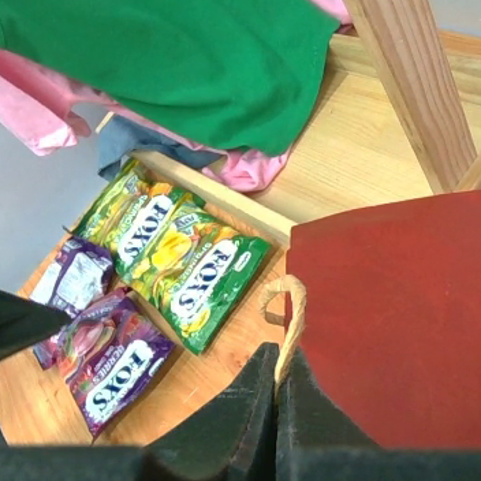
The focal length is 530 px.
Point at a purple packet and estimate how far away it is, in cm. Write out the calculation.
Location: (111, 349)
Opposite edges: (71, 391), (148, 320)
Size in pixels = √((148 - 71)² + (391 - 320)²) = 105 px
Physical size ≈ 11.8 cm
Distance = focal length · physical size / size in pixels = 530 · 11.8 / 105 = 59.6 cm
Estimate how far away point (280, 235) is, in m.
0.536
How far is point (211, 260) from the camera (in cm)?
57.5
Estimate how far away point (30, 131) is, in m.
0.562
